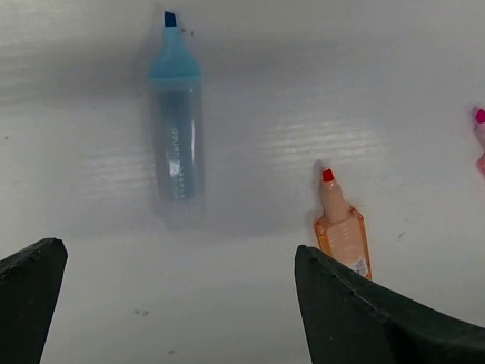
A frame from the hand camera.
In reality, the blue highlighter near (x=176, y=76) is 2.3 cm wide.
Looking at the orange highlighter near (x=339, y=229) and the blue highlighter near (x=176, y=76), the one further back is the orange highlighter.
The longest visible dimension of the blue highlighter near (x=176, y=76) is 10.7 cm.
